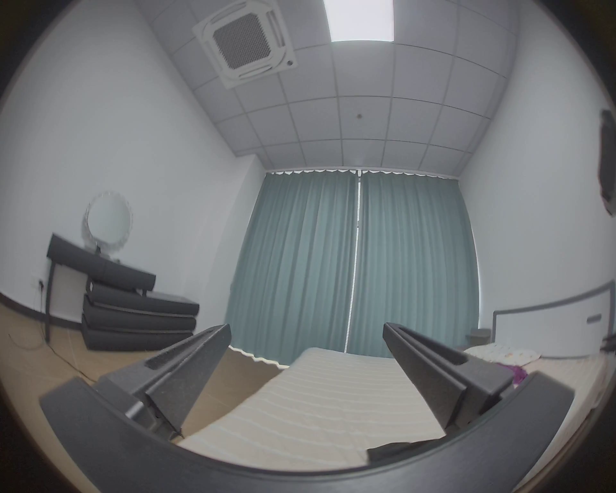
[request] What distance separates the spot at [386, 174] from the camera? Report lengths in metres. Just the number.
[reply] 2.32
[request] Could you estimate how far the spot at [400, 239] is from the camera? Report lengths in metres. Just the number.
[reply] 1.94
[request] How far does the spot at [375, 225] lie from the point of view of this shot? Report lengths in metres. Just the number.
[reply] 2.08
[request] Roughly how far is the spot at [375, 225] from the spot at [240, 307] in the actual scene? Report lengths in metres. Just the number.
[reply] 2.12
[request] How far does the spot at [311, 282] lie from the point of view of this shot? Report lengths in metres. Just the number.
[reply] 2.02
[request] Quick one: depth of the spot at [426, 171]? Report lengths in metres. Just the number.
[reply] 2.13
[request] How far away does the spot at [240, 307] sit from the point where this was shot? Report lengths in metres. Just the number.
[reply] 2.10
